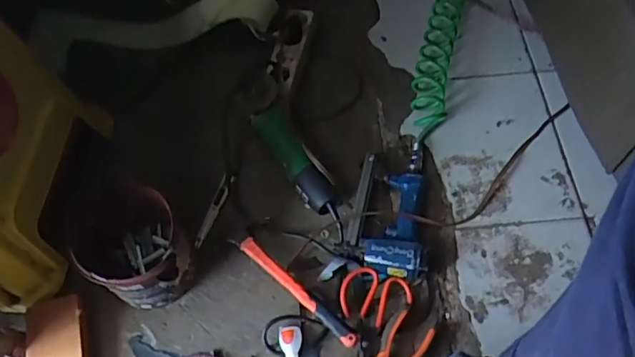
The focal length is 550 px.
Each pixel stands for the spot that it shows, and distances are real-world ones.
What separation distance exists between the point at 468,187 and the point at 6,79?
27.47 inches

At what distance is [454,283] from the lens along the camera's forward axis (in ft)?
2.76

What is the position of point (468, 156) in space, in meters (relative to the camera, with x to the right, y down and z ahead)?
(0.260, -0.038, 0.951)

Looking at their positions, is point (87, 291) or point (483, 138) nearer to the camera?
point (87, 291)

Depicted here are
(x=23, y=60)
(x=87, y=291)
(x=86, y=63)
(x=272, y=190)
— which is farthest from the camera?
(x=86, y=63)

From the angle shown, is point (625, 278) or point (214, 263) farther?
point (214, 263)

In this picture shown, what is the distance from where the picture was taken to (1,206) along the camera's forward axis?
0.71 metres

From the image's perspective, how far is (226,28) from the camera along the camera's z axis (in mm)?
1005

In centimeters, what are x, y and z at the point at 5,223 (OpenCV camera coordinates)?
(-40.6, 5.9, 71.6)

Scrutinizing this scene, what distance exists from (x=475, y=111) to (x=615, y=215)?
75.3 cm

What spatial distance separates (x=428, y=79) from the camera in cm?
102.0

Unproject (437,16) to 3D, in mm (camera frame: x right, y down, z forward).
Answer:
(242, -327, 1111)

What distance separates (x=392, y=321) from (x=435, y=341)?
0.07 m

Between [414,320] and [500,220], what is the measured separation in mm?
216

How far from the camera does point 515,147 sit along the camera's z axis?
37.24 inches

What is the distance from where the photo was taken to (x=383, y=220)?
0.88 metres

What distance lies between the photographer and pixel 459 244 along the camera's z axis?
870 mm

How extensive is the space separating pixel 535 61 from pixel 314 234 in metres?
0.56

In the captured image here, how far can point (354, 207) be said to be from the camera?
2.887 ft

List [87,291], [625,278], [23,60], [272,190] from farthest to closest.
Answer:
[272,190] → [87,291] → [23,60] → [625,278]

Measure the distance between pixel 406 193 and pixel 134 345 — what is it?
0.48m

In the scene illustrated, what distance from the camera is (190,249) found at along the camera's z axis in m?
0.82

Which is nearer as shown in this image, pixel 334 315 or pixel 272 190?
pixel 334 315
